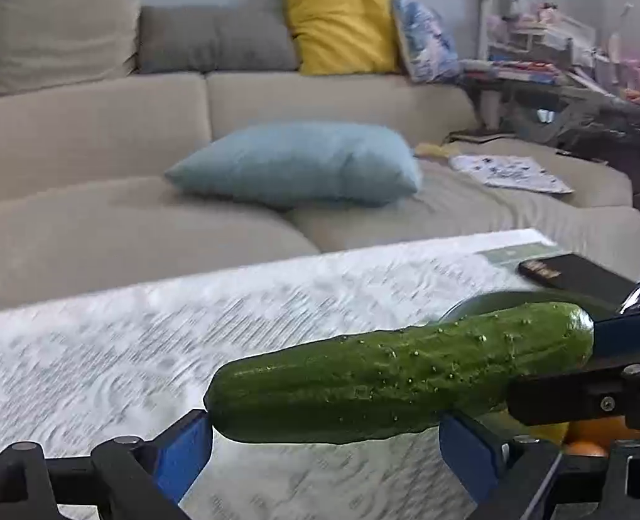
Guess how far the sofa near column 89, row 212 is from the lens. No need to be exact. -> Somewhere near 76 cm.
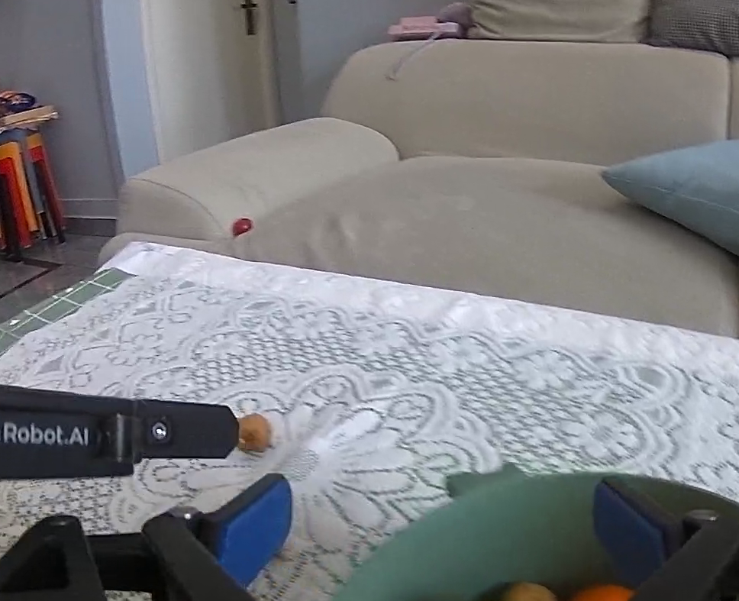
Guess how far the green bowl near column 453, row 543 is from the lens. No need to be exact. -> Somewhere near 21 cm.
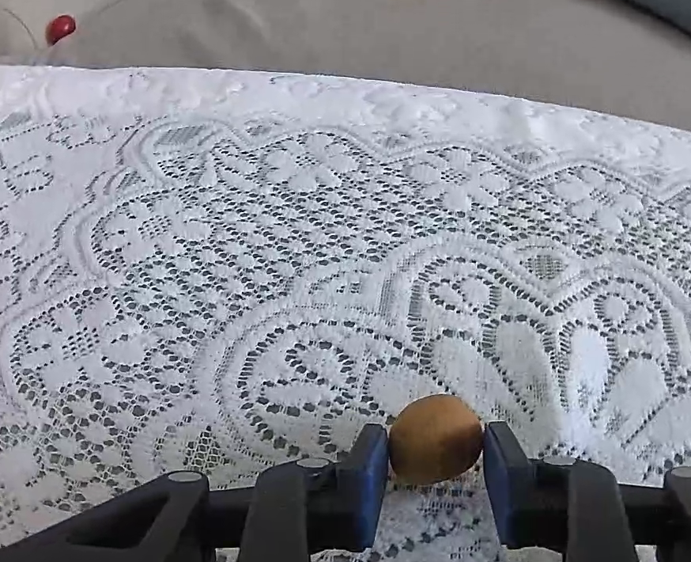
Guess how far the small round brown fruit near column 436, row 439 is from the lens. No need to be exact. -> Somewhere near 15 cm.
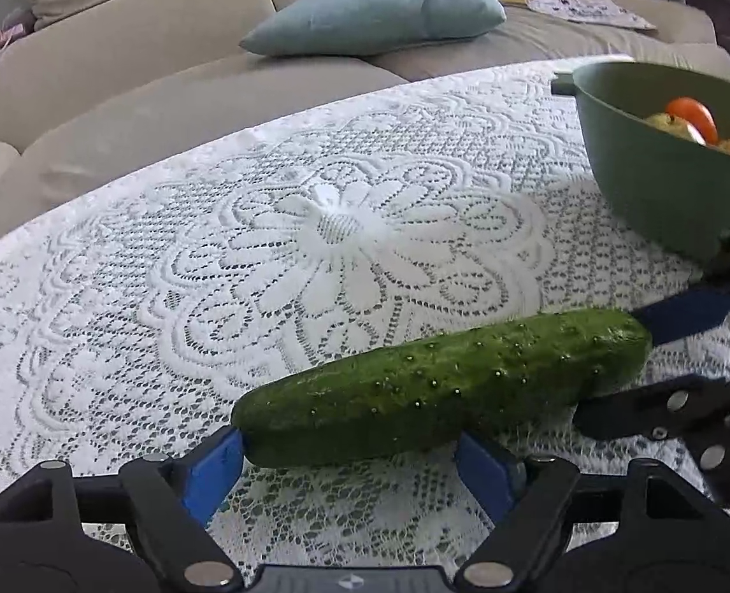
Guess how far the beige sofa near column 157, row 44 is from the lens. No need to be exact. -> Somewhere near 99 cm.
